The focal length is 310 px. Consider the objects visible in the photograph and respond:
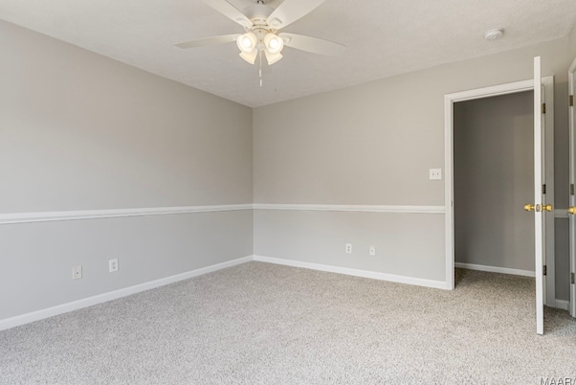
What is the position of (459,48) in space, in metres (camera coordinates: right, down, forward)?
(1.56, -1.31, 2.76)

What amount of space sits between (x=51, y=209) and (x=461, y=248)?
15.2 ft

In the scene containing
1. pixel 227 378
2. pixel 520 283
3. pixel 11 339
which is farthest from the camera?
pixel 520 283

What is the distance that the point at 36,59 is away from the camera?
2.52 metres

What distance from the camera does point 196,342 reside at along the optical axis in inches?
82.6

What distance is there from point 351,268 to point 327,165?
1314mm

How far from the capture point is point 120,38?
102 inches

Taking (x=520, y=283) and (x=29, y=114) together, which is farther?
(x=520, y=283)

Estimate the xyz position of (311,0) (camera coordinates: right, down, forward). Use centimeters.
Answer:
(12, -96, 153)

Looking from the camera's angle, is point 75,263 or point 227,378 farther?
point 75,263

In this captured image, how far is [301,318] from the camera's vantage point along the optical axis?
2.45 metres

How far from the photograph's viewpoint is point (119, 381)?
168 centimetres

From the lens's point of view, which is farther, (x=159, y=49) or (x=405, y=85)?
(x=405, y=85)

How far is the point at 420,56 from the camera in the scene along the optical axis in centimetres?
293

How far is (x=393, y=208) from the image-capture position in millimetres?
3447

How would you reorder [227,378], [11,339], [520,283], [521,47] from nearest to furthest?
[227,378] < [11,339] < [521,47] < [520,283]

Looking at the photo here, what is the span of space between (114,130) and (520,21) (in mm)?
3586

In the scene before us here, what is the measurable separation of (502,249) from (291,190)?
9.14ft

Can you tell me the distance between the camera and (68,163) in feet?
8.87

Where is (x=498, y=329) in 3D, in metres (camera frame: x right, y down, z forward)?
(1.49, 0.98, 2.18)

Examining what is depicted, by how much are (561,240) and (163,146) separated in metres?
3.92

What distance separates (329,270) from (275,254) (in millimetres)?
886

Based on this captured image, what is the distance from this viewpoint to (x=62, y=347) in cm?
207
